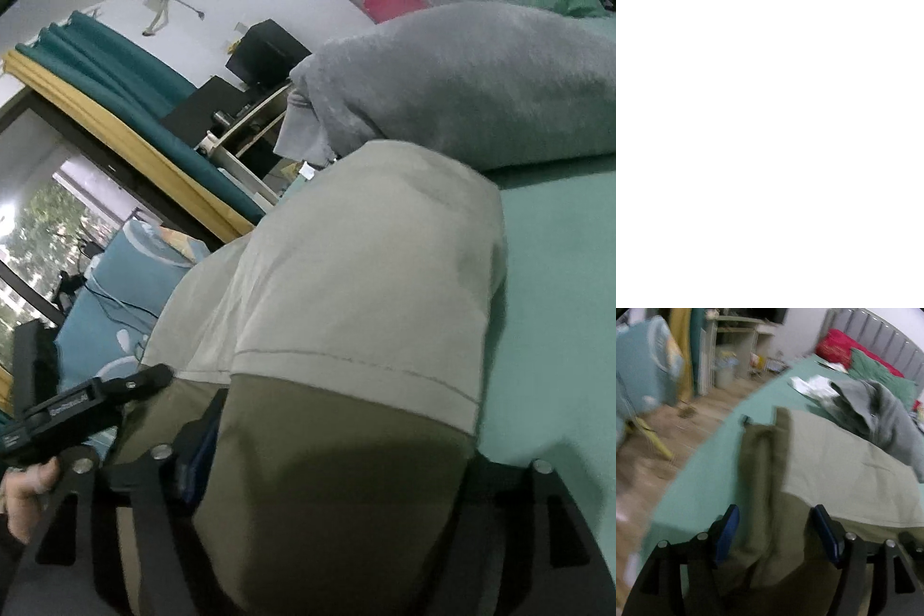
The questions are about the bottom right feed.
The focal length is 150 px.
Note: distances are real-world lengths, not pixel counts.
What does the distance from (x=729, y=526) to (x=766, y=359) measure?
6.206 ft

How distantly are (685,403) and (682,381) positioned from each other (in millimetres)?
205

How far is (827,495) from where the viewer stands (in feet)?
0.448

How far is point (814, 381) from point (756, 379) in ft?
4.099

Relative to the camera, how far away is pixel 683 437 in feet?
2.473

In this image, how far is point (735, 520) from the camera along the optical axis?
9.9cm

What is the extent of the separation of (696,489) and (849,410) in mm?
327

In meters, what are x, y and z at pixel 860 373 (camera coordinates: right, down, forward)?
(0.724, -0.737, 0.853)

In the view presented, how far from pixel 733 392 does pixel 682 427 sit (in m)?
0.583

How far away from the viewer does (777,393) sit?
320mm

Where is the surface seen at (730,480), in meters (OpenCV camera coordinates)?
(-0.045, 0.021, 0.163)

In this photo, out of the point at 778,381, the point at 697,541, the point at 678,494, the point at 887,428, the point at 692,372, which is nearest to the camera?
the point at 697,541

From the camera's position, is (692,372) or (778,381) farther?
(692,372)

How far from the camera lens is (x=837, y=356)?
0.931 m

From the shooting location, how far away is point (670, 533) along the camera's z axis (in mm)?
115

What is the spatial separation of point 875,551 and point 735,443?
193 millimetres

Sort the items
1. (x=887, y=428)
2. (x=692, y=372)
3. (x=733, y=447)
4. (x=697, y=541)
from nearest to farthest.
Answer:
(x=697, y=541) → (x=733, y=447) → (x=887, y=428) → (x=692, y=372)

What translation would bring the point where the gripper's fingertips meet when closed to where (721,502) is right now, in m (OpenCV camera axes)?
(-0.057, 0.003, 0.017)

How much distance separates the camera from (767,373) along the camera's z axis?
5.223 feet

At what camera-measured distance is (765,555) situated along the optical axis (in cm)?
9.0

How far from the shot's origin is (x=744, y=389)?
4.051 ft

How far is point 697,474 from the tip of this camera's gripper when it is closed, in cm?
9.7

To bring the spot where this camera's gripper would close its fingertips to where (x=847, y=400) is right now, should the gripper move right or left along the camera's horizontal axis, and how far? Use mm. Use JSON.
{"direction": "right", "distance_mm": 153}

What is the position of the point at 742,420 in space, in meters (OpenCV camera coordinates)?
(-0.044, -0.067, 0.225)

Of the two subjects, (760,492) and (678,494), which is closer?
(760,492)

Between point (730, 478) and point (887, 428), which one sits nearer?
point (730, 478)

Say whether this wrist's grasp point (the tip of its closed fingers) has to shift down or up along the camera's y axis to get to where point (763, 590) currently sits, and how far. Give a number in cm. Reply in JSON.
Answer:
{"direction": "down", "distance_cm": 5.0}
